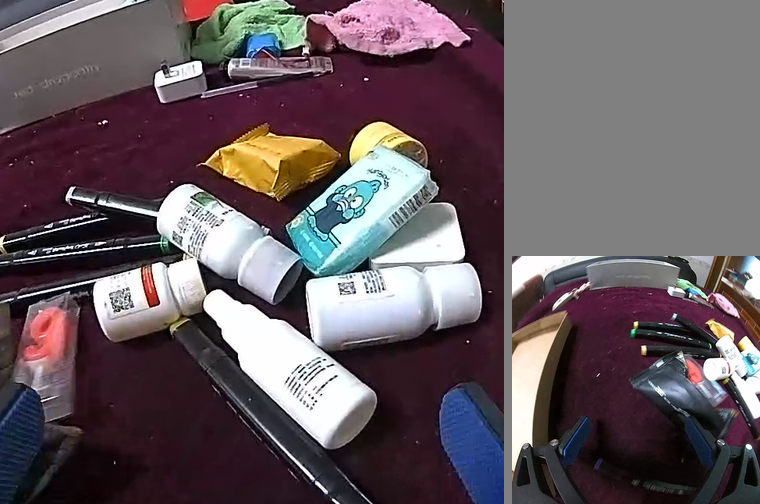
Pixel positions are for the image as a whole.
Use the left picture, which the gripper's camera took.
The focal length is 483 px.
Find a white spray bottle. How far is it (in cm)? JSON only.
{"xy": [295, 372], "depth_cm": 18.9}
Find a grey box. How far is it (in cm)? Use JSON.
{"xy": [75, 60], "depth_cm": 46.4}
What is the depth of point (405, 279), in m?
0.207
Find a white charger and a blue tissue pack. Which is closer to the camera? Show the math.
White charger: pixel (176, 79), depth ≈ 44.4 cm
Blue tissue pack: pixel (360, 215), depth ≈ 22.9 cm
Compare the depths: 22.9 < 44.4
Closer to the camera: blue tissue pack
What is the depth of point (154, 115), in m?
0.448
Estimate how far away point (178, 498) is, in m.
0.183
